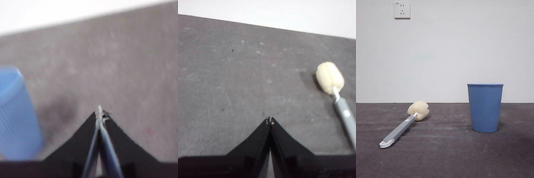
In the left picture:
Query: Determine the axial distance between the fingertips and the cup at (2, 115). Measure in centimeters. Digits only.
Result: 11.2
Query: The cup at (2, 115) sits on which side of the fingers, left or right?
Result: left
